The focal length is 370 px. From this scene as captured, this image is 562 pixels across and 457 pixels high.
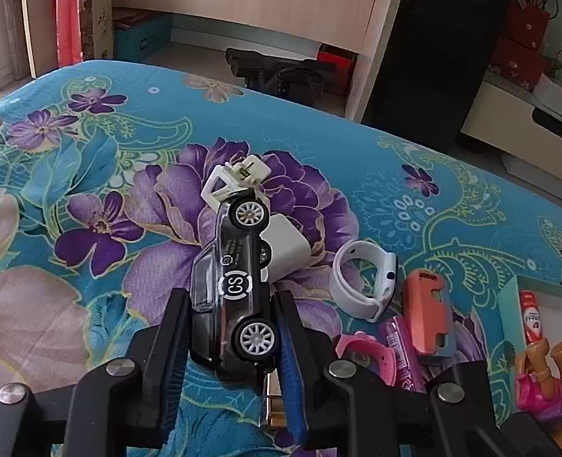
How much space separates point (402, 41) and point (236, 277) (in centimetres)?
121.8

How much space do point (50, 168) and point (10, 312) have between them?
14.2 centimetres

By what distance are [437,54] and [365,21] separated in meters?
0.312

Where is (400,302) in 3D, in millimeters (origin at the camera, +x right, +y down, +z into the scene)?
(92, 57, 266)

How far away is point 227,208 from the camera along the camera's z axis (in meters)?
0.125

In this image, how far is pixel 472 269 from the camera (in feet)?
0.996

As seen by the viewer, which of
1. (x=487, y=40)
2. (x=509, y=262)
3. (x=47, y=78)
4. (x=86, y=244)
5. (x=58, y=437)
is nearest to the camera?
(x=58, y=437)

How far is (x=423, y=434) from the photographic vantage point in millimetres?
71

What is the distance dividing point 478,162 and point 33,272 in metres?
1.564

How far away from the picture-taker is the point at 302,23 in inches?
48.77

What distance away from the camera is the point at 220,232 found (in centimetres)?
12.1

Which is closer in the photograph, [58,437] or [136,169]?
[58,437]

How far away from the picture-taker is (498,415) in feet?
0.687

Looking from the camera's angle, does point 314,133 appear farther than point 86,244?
Yes

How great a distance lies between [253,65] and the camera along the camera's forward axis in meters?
1.169

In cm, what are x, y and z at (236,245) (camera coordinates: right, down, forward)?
(-1.5, 0.6, 11.9)

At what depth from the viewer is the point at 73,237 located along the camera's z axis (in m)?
0.229

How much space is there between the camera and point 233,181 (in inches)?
10.16

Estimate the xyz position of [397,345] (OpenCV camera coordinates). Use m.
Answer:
(0.079, 0.078, 0.226)

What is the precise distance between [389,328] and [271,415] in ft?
0.344

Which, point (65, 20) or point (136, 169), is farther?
point (65, 20)

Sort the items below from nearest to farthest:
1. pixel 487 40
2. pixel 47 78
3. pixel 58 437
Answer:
pixel 58 437 → pixel 47 78 → pixel 487 40

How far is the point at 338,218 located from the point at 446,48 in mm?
1062
